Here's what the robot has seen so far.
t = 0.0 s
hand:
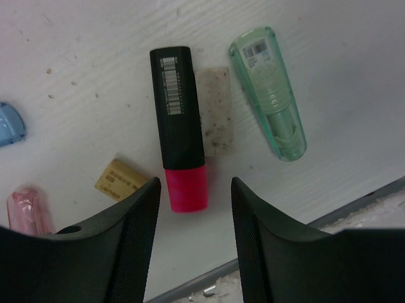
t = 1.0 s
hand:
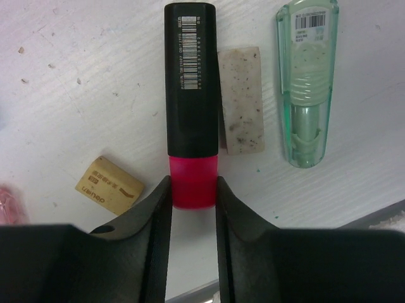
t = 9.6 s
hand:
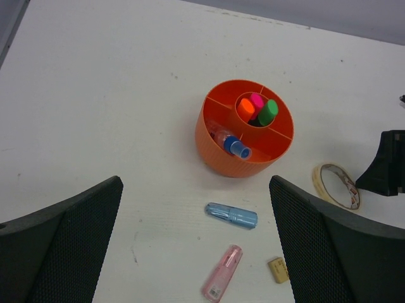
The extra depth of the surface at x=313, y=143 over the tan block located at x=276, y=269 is 12.8 centimetres.
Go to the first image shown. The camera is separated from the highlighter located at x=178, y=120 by 14.8 centimetres.
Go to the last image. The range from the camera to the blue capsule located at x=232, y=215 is 39.1 centimetres.
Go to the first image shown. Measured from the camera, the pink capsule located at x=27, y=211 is 17.0 centimetres away.
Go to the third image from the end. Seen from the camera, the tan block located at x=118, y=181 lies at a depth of 16.2 centimetres.
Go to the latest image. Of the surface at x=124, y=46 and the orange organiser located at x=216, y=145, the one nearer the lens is the orange organiser located at x=216, y=145.
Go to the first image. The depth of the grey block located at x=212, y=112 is 15.2 centimetres.
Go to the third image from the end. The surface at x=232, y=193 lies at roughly 13.7 centimetres from the camera.
